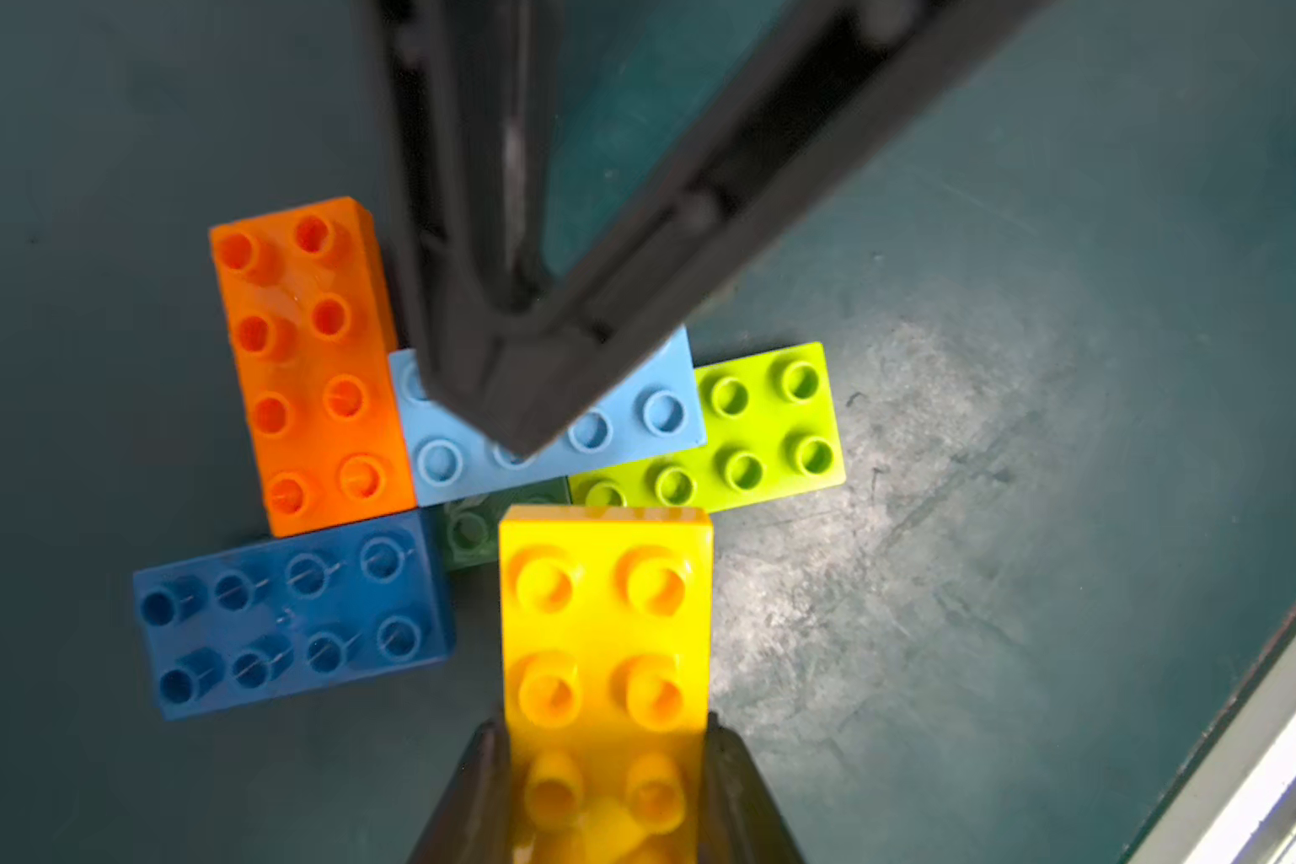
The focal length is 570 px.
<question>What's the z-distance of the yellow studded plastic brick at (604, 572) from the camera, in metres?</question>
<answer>0.085 metres</answer>
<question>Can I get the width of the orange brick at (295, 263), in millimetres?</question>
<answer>32 millimetres</answer>
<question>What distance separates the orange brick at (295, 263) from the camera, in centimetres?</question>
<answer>11.6 centimetres</answer>
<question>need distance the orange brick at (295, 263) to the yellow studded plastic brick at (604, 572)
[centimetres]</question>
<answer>8.9 centimetres</answer>
